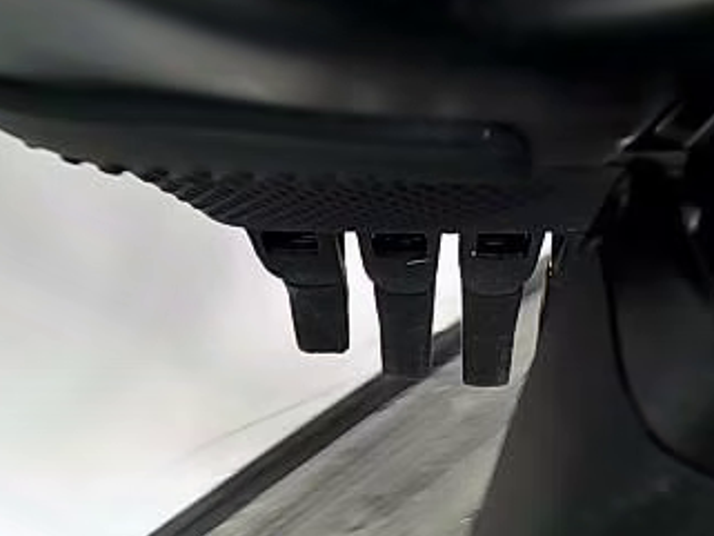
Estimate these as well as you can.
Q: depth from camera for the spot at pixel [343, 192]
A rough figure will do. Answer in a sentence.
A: By my estimate, the spot at pixel [343, 192] is 8 cm from the camera.
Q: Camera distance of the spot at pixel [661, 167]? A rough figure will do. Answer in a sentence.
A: Relative to the camera, the spot at pixel [661, 167] sits at a depth of 6 cm.
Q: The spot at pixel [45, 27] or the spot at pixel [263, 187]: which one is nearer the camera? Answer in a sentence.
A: Looking at the spot at pixel [45, 27] and the spot at pixel [263, 187], what sits nearer the lens is the spot at pixel [45, 27].
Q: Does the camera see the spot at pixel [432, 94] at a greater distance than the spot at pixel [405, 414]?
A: No
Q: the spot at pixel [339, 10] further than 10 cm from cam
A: No
